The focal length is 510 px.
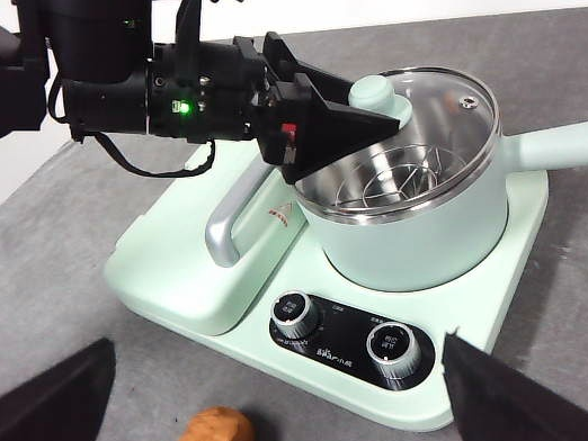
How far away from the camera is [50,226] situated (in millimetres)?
756

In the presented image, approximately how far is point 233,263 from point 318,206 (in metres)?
0.11

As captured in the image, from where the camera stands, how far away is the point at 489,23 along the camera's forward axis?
693 millimetres

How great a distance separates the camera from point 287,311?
0.39 meters

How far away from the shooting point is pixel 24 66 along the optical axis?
276 mm

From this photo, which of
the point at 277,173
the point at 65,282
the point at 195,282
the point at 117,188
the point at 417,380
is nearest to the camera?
the point at 417,380

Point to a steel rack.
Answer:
(394, 182)

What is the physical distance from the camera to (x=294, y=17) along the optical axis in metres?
0.88

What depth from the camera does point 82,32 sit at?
268 mm

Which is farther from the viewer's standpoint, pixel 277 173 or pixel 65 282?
pixel 65 282

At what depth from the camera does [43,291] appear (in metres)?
0.65

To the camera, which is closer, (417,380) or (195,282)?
(417,380)

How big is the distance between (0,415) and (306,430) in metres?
0.35

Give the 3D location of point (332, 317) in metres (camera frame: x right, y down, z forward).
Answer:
(0.030, 0.076, 0.393)

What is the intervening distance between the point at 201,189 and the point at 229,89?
22.6 cm

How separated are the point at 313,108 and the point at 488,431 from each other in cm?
24.7

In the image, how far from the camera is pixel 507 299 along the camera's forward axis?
1.200 ft

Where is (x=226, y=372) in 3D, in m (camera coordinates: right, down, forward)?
(-0.062, 0.141, 0.463)
